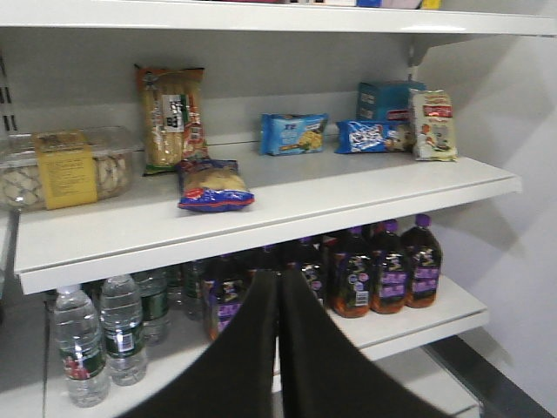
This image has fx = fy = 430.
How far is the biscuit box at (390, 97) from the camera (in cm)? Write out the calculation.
Real span ≈ 9.2 cm
Opposite edges: (390, 120), (391, 81)
Apparent span = √((391 − 390)² + (120 − 81)²) = 39 px
Depth = focal length × real span ÷ apparent span = 430 × 9.2 ÷ 39 = 101.4 cm
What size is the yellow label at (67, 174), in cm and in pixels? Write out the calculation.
Real span ≈ 12.4 cm
Opposite edges: (60, 132), (73, 204)
Apparent span = √((73 − 60)² + (204 − 132)²) = 73 px
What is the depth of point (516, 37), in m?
1.02
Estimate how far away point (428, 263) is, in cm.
90.6
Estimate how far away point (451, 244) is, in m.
1.32
